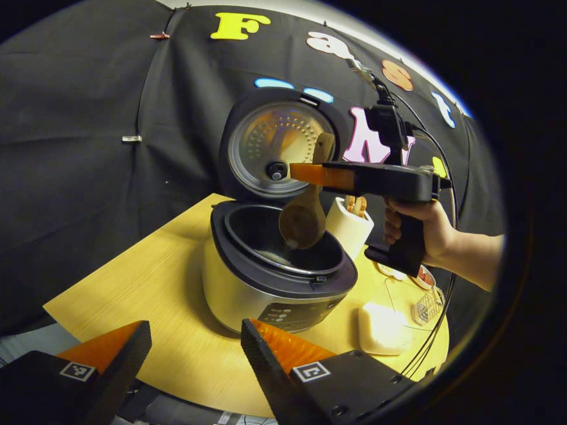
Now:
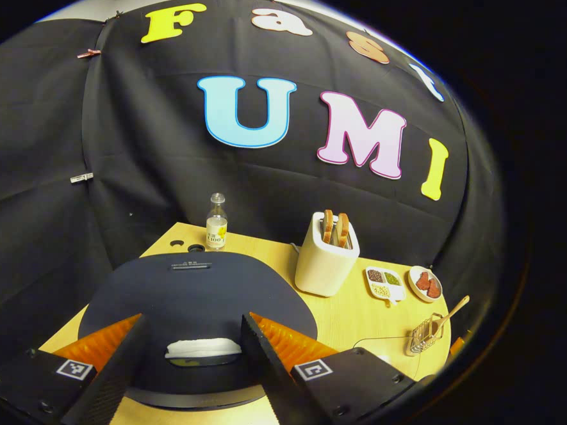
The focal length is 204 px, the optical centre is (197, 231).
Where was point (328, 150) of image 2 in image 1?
[350, 152]
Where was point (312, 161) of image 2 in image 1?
[336, 159]
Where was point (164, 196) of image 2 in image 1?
[206, 169]
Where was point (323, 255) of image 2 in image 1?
[346, 221]
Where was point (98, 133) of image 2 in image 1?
[156, 104]
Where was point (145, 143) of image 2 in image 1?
[199, 121]
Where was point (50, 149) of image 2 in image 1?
[111, 107]
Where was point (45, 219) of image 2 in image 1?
[88, 169]
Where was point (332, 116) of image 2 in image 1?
[356, 127]
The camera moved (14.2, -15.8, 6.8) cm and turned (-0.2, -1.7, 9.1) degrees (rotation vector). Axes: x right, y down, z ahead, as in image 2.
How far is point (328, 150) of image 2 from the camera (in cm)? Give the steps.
Match in image 1: (350, 152)
Lens distortion: too large to triangulate
Depth by eye ≈ 50.8 cm
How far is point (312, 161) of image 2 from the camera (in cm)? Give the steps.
Match in image 1: (336, 159)
Lens distortion: too large to triangulate
Depth by eye ≈ 54.9 cm
